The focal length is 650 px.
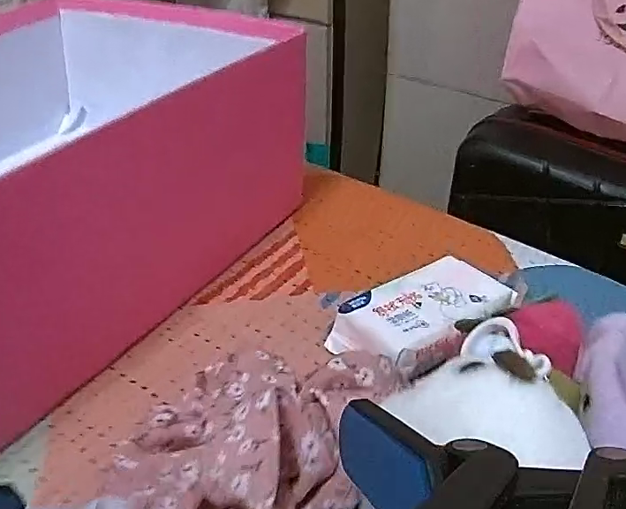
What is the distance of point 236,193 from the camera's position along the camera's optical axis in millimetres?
323

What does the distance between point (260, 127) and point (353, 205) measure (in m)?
0.10

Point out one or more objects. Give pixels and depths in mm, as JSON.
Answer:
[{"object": "white tissue pack", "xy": [418, 309], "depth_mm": 292}, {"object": "black case", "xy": [577, 200], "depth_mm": 792}, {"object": "pink floral cloth", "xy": [231, 464], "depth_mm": 177}, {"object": "open pink box", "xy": [11, 216], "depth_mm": 199}, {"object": "white plush", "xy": [498, 421], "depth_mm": 167}, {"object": "pink tote bag", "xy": [621, 49], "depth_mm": 766}]

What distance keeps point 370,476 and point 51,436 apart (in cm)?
16.7

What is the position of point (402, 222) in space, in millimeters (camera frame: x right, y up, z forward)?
(54, 19, 396)

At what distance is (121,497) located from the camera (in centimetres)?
17.6

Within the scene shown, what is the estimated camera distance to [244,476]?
17.5 cm

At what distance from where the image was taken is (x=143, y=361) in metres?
0.28

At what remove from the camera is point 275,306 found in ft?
1.06

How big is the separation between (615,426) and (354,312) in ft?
0.44

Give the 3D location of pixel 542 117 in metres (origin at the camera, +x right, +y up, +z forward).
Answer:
(0.341, 0.195, 0.906)

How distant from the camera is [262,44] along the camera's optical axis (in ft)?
1.17

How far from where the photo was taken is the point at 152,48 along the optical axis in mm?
401

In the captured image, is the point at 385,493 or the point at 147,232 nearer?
the point at 385,493

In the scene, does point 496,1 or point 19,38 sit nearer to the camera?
point 19,38

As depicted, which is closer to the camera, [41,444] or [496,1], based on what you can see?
[41,444]

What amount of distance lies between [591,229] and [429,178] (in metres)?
0.40

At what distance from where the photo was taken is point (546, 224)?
828 millimetres
